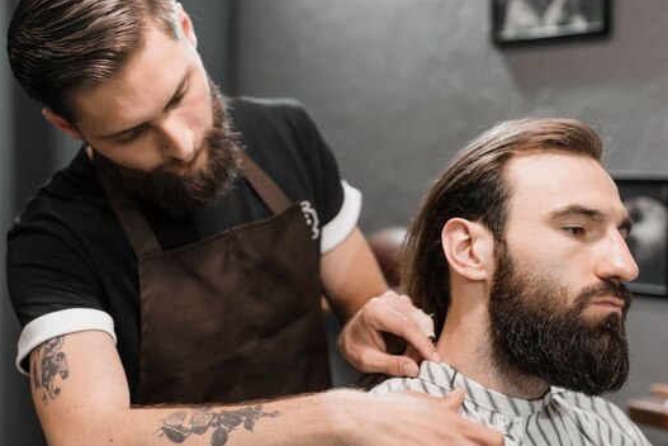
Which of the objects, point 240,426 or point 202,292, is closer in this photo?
point 240,426

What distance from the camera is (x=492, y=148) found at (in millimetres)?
1641

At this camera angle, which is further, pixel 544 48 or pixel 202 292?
pixel 544 48

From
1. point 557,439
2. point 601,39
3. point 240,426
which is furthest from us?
point 601,39

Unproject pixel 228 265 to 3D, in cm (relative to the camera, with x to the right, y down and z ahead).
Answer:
(-22, 9, 182)

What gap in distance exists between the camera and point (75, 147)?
2.89 meters

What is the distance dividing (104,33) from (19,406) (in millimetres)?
1623

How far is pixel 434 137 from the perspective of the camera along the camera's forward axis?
9.99 feet

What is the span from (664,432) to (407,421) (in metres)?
1.51

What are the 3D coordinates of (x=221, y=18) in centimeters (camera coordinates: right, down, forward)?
(-45, -82, 358)

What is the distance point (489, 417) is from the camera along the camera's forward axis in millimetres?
1588

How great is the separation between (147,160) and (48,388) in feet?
1.45

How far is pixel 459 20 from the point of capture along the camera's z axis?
116 inches

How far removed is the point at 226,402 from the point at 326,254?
17.1 inches

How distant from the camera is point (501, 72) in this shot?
2.83m

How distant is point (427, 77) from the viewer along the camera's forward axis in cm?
305

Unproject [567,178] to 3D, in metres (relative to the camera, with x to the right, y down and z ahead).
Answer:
(0.41, -0.08, 1.55)

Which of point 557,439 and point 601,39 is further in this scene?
point 601,39

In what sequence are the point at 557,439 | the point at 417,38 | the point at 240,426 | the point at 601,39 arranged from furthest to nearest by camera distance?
1. the point at 417,38
2. the point at 601,39
3. the point at 557,439
4. the point at 240,426

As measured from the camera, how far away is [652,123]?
96.0 inches

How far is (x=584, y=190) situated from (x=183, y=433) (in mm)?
787

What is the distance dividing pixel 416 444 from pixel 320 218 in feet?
2.79

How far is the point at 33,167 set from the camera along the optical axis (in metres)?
2.79
